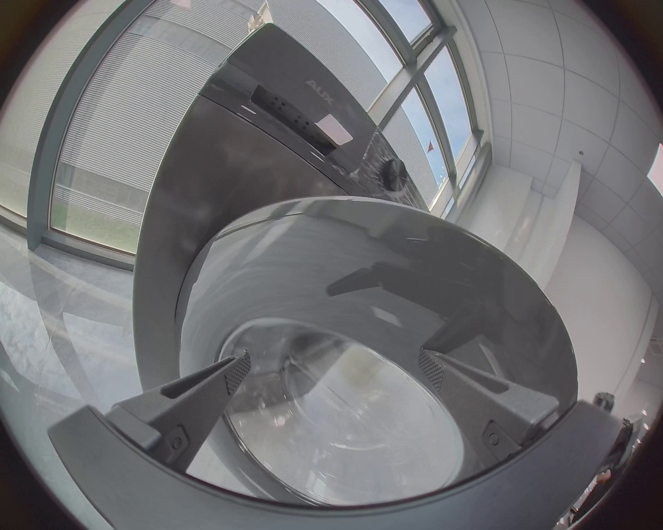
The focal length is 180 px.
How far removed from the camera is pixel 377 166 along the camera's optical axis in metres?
0.260

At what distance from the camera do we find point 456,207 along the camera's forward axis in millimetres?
2012

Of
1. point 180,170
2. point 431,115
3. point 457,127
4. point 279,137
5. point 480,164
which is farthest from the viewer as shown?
point 480,164

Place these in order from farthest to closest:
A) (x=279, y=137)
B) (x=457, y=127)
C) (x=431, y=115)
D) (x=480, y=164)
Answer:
(x=480, y=164)
(x=457, y=127)
(x=431, y=115)
(x=279, y=137)

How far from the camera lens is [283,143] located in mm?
179

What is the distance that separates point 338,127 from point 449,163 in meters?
2.244

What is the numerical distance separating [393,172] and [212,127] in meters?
0.276

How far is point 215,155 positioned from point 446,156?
2.287m

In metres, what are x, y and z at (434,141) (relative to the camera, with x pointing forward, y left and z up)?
(1.360, -0.988, 1.184)

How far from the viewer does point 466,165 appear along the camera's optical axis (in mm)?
1813

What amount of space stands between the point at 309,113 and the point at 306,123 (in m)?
0.012

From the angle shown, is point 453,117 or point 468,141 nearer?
point 453,117

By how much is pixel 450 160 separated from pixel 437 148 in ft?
1.127

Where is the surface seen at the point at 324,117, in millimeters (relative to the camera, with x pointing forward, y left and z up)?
(178, 8, 178)

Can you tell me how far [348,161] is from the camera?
0.754 feet

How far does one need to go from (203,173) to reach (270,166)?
0.248 ft

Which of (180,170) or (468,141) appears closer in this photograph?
(180,170)

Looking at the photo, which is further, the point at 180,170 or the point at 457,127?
the point at 457,127

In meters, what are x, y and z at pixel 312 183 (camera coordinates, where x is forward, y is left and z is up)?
(0.227, 0.025, 0.109)

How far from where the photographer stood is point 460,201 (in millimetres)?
2010

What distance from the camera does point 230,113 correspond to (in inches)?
5.21

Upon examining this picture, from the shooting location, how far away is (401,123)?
103.4cm

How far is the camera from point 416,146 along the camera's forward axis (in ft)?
4.113
